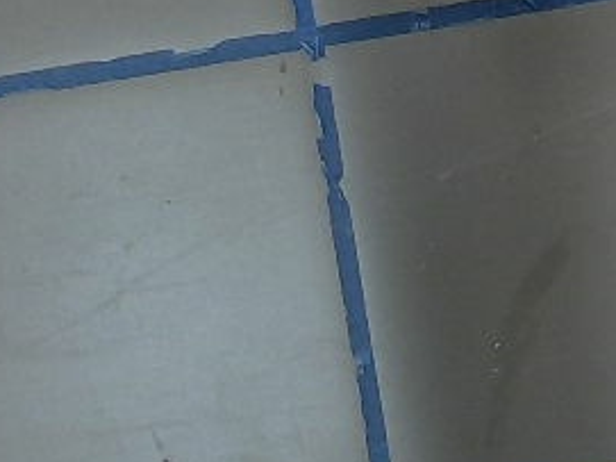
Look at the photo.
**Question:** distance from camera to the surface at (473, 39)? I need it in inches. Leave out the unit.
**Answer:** 18.9

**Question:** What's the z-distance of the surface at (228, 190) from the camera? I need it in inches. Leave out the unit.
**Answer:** 19.7

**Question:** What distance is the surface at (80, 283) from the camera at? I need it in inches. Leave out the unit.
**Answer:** 20.1

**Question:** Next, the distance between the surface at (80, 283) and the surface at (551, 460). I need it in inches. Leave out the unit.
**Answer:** 9.6

